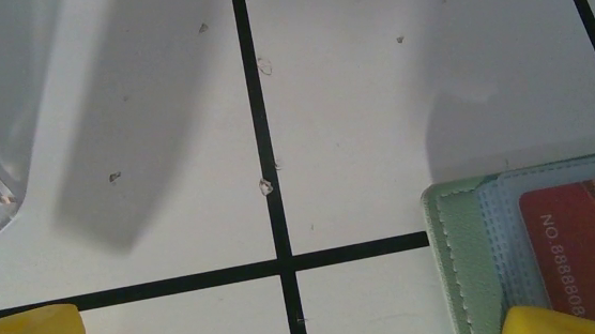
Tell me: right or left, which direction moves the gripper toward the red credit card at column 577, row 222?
Right.
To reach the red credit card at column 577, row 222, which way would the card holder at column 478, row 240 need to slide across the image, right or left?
Right.
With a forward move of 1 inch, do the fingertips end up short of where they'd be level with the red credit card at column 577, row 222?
No.
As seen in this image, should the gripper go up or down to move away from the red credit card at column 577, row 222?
Down.
